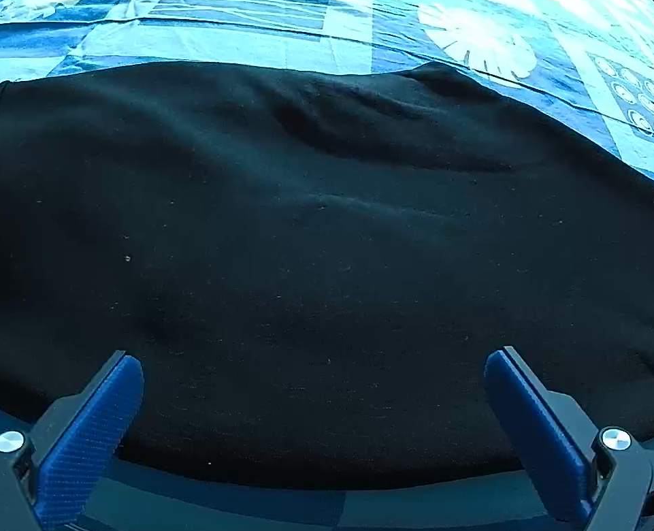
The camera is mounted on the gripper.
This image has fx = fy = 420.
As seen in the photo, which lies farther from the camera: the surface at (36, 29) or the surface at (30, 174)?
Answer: The surface at (36, 29)
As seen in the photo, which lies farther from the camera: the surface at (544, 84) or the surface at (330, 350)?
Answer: The surface at (544, 84)
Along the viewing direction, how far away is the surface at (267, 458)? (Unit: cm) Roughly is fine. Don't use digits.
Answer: Thirteen centimetres
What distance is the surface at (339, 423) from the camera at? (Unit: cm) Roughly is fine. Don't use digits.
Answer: Fourteen centimetres
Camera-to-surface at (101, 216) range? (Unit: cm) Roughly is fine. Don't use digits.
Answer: Fifteen centimetres
